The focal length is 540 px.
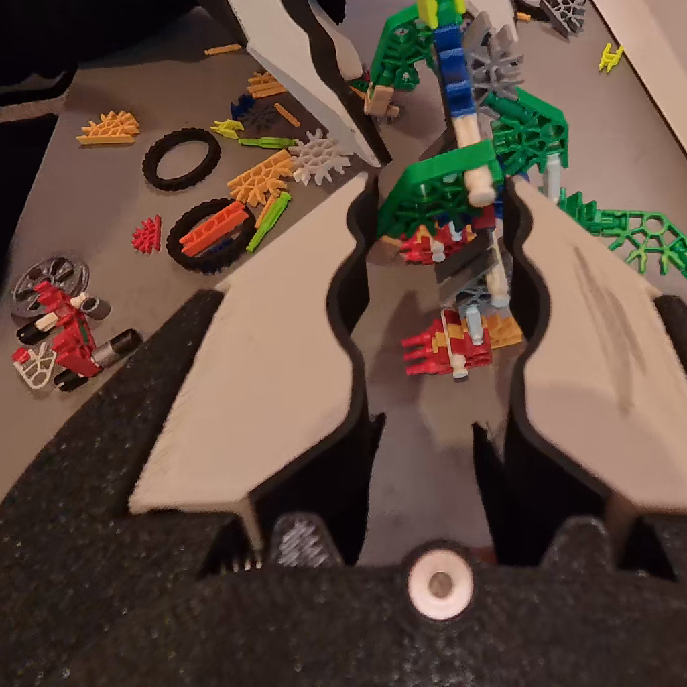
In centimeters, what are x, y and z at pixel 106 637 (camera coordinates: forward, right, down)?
(5.8, -2.0, 2.4)

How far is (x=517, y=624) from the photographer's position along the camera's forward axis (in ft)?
0.172

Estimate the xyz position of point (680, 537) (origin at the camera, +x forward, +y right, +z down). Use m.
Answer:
(0.059, 0.037, 0.021)

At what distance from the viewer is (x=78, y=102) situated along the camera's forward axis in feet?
1.255

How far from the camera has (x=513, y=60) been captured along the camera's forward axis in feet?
0.444

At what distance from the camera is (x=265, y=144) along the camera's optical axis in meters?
0.311

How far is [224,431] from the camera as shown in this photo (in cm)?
7.8

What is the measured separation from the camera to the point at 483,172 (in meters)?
0.119

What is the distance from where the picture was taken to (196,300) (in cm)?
9.9

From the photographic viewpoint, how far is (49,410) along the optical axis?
0.286 m

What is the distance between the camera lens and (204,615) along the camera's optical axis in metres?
0.058

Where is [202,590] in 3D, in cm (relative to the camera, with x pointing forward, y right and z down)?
(6.0, -1.2, 2.2)
